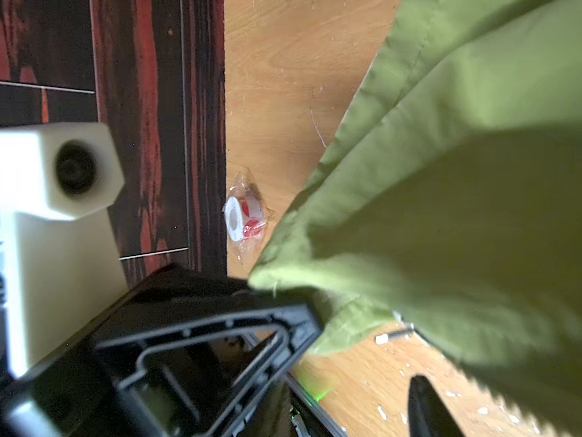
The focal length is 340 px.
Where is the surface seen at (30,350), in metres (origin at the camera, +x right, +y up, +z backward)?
(-0.092, -0.044, -0.140)

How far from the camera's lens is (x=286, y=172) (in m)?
0.382

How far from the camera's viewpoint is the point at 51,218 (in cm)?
13.6

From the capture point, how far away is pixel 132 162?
21.58 inches

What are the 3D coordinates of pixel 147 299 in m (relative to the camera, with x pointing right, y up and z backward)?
(-0.059, -0.032, -0.156)

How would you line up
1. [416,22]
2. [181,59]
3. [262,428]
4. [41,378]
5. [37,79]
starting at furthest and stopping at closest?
[181,59]
[37,79]
[416,22]
[41,378]
[262,428]

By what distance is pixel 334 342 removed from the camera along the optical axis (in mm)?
143

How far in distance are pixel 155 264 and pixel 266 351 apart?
50.1 cm

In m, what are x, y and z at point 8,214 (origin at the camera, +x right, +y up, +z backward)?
(-0.095, 0.002, -0.132)

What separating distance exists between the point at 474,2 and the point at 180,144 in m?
0.506

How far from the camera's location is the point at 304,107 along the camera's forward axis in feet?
1.108

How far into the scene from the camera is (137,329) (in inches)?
5.23

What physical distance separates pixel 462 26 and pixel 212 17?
0.514 meters

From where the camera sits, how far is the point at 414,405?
3.13 inches

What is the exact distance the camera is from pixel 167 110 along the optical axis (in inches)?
21.95

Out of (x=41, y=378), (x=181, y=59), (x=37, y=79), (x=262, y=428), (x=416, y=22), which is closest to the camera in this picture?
(x=262, y=428)

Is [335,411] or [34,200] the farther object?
[335,411]

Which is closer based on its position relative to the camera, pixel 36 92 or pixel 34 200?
pixel 34 200

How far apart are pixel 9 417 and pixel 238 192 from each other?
1.176 feet

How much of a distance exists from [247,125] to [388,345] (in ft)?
1.039

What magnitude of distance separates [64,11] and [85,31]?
0.090 feet

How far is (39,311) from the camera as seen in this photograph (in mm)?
141

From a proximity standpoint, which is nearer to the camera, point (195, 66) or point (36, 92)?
point (36, 92)
